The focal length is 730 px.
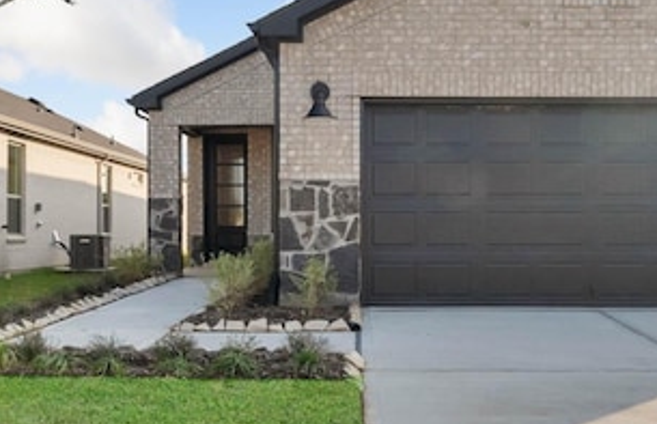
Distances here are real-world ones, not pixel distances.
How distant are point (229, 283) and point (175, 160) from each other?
6.26 metres

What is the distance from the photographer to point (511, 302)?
9404 mm

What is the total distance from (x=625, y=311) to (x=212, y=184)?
370 inches

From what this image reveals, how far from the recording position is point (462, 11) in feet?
30.2

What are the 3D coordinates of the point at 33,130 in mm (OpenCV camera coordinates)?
(-6455, -1842, 17193)

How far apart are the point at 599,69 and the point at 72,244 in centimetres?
1214

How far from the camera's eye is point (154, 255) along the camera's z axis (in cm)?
1485

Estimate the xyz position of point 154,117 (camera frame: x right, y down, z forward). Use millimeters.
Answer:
(-3418, -1914, 15147)

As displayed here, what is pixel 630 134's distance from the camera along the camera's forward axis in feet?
30.0

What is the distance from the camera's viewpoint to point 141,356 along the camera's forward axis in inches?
258

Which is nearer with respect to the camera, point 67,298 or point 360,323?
point 360,323

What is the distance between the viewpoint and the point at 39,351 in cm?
663

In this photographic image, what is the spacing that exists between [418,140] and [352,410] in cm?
518

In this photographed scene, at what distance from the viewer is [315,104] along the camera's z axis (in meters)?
9.44

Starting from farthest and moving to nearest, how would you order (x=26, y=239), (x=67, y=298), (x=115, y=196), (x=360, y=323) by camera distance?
(x=115, y=196)
(x=26, y=239)
(x=67, y=298)
(x=360, y=323)

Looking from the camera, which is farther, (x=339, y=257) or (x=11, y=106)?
(x=11, y=106)

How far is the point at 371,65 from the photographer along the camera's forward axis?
9.38 metres

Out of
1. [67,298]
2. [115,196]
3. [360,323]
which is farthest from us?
[115,196]

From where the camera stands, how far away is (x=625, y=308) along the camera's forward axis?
30.0ft

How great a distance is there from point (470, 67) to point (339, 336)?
3.90 metres

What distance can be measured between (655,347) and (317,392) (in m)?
3.51

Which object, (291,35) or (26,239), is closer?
(291,35)

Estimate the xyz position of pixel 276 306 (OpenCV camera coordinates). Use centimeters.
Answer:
(-61, 119, 935)
